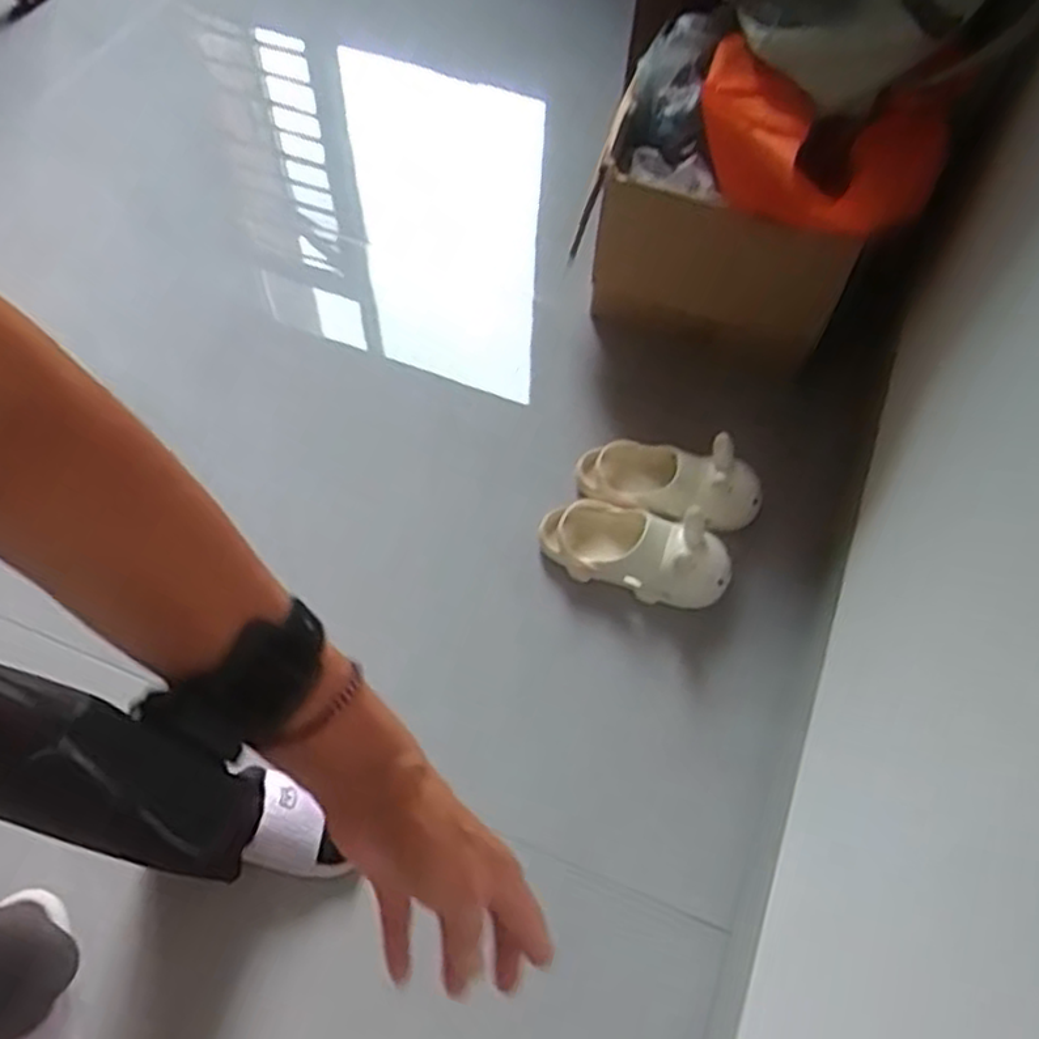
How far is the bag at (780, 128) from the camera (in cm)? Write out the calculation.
Endpoints: (700, 90), (941, 171)
True span ≈ 29.9 cm
Span in the image = sqrt((941 - 700)^2 + (171 - 90)^2) = 254 px
Focal length ≈ 880 px
Depth = focal length * true span / span in the image = 880 * 29.9 / 254 = 103.6 cm
